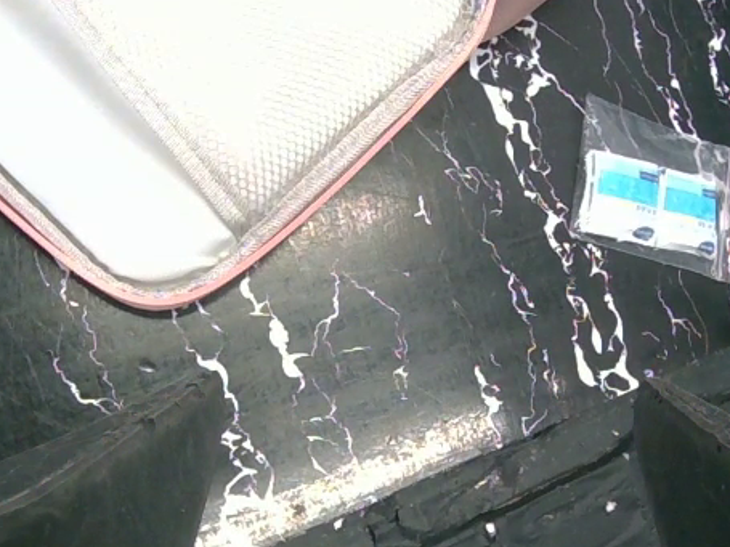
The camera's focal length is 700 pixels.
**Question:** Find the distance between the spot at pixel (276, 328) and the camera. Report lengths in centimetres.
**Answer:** 33.1 cm

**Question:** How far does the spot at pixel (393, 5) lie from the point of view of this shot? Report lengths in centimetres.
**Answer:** 30.3 cm

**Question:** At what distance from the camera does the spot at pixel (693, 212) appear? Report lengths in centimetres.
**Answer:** 41.9 cm

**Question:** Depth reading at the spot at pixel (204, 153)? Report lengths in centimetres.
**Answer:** 28.9 cm

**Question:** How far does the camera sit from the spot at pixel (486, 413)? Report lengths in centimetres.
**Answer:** 35.9 cm

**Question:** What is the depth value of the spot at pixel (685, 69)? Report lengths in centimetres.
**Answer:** 45.5 cm

